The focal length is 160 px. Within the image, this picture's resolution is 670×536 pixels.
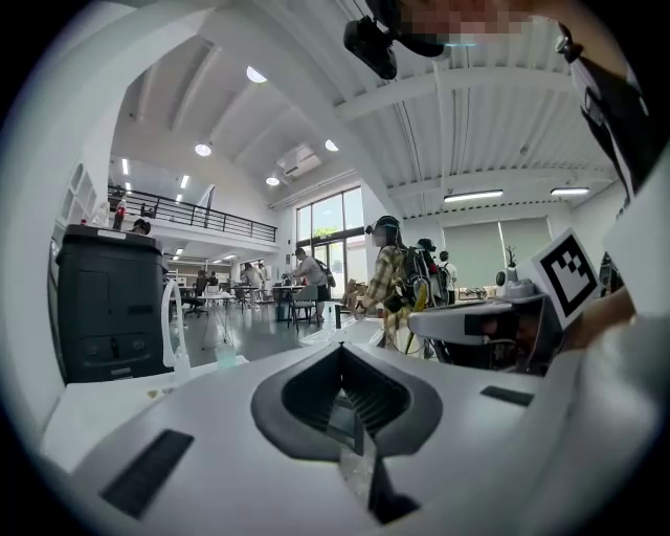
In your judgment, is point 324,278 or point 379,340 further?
point 324,278

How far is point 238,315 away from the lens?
3301 mm

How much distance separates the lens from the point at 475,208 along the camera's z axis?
336.6 centimetres

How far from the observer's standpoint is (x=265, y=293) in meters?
3.83

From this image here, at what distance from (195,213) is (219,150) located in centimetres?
223.6

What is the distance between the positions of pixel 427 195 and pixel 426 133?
1.81 metres

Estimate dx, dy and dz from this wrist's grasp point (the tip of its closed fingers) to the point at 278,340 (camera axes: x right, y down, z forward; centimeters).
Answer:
(-84.5, 99.6, 193.8)

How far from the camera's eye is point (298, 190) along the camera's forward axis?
18.522ft

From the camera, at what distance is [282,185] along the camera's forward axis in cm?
607.7

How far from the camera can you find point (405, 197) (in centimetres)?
317.9

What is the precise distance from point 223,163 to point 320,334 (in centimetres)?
645.1

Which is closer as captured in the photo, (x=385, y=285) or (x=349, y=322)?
(x=385, y=285)

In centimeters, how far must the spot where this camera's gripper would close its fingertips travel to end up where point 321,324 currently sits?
302.6

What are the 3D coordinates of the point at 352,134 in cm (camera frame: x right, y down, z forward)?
(16.7, -157.5, 155.6)

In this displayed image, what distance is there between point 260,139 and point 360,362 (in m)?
5.94

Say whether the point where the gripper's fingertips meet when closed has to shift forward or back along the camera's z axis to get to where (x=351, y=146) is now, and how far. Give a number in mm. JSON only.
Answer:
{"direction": "forward", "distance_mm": 1566}

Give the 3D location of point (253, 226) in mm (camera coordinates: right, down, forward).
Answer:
(-3327, -1591, 5727)

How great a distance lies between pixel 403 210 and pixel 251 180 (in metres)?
5.74

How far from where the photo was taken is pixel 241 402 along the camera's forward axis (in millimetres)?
44

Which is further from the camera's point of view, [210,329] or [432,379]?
[210,329]

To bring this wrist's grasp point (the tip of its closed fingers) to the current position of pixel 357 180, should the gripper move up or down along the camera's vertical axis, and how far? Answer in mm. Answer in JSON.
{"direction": "up", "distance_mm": 2974}

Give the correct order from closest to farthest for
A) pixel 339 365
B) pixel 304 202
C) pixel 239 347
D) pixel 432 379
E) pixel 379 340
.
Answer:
1. pixel 432 379
2. pixel 339 365
3. pixel 379 340
4. pixel 239 347
5. pixel 304 202

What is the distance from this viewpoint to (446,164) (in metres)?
1.83

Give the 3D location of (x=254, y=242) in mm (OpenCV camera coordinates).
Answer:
(-3234, -954, 5707)

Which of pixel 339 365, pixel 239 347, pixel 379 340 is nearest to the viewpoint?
pixel 339 365

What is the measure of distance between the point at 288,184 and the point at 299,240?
7.603 ft

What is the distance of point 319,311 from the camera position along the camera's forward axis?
2983mm
